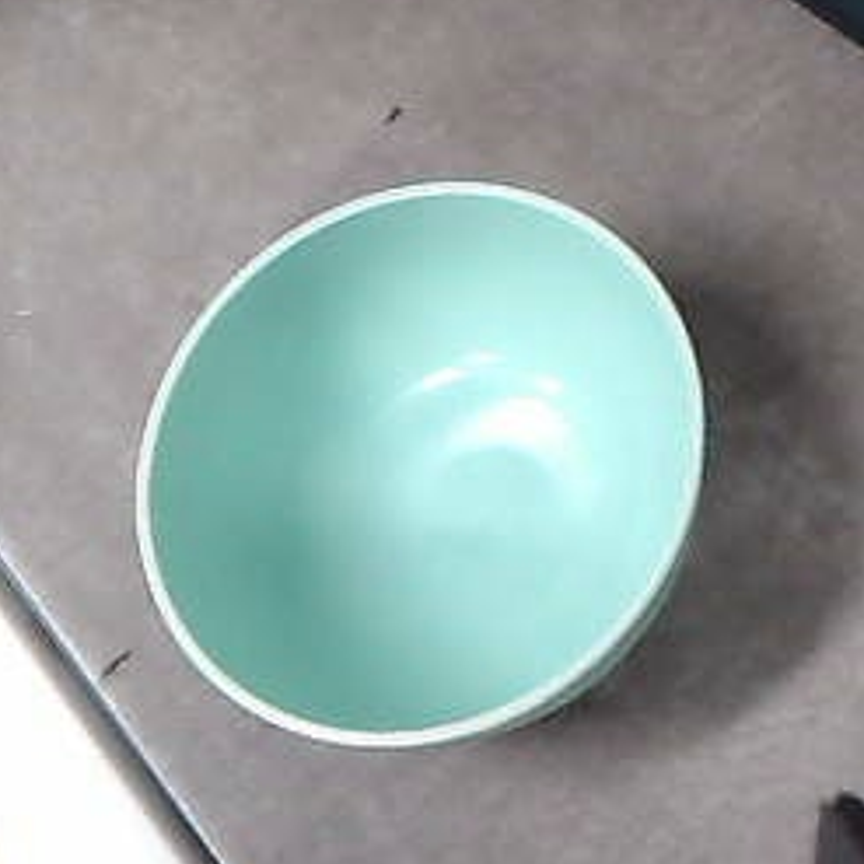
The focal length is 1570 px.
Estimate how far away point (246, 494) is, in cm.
35.3
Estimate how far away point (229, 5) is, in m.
0.448
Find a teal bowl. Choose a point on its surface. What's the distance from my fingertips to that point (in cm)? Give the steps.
Where the fingertips would meet: at (407, 853), depth ≈ 12.3 cm
Teal bowl: at (418, 487), depth ≈ 37.0 cm
Forward = object depth - fingertip depth = 37.0 - 12.3 = 24.7 cm
Right of the fingertips ≈ 0.4 cm
Down from the fingertips ≈ -2.7 cm
Straight-line distance = √(forward² + right² + down²) = √(24.7² + 0.4² + (-2.7)²) = 24.9 cm
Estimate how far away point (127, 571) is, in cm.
39.7
